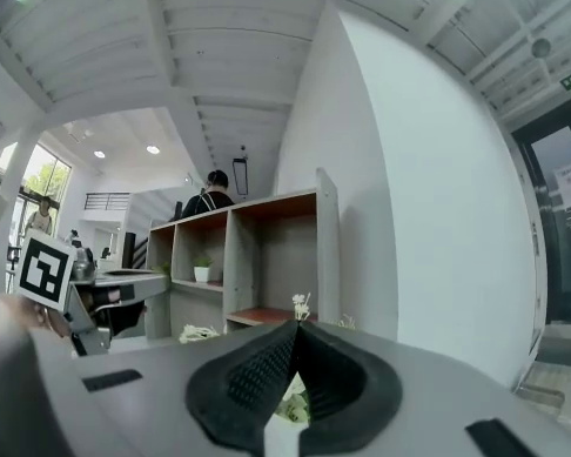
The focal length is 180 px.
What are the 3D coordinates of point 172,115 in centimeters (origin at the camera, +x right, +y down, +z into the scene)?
(-125.3, -123.3, 162.0)

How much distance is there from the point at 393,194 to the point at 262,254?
0.395 m

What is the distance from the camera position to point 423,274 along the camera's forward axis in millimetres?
290

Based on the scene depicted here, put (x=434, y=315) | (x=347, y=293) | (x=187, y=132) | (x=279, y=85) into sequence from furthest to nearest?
(x=187, y=132)
(x=279, y=85)
(x=347, y=293)
(x=434, y=315)

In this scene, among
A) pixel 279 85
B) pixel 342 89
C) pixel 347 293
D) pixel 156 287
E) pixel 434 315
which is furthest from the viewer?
pixel 279 85

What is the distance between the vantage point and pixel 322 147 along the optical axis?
73.0cm

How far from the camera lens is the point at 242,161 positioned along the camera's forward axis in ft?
7.866

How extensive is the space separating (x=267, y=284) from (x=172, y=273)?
1.185 ft

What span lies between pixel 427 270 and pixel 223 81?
2.139m

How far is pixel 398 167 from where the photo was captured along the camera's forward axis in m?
0.336

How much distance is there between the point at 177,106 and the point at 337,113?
1879 mm

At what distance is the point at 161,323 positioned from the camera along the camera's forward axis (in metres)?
0.738

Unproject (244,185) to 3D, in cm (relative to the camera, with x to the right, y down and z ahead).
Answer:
(-70.9, -75.8, 304.8)

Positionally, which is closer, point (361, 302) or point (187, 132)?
point (361, 302)

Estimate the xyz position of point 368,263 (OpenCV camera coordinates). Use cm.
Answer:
(18.5, 7.8, 36.6)

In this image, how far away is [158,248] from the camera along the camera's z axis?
78.8 centimetres

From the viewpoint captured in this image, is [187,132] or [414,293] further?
[187,132]

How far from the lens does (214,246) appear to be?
673 millimetres

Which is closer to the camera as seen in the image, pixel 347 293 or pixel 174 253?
pixel 347 293

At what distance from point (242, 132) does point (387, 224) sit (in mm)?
2467

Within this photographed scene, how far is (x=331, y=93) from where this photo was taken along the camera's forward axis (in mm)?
640

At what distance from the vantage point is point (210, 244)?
0.685 metres

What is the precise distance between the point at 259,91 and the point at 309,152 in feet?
3.710
